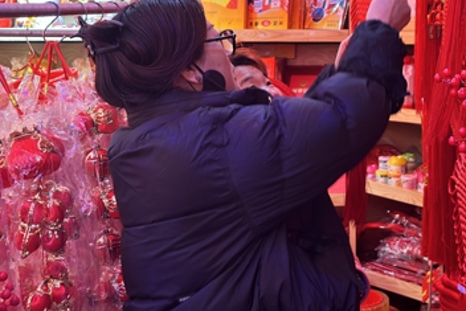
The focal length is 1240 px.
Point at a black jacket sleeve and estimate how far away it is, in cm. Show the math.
Position in the image: (318, 127)
Edge pixels: (241, 199), (403, 45)
Span in pixels = √((403 - 241)² + (199 - 45)²) = 224 px
Real span ≈ 37.4 cm
Depth = focal length × real span / span in pixels = 1240 × 37.4 / 224 = 207.0 cm
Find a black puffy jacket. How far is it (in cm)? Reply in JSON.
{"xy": [248, 209], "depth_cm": 210.4}
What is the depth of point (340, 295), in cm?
217.6
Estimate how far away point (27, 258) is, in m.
2.346
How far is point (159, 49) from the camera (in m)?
2.166
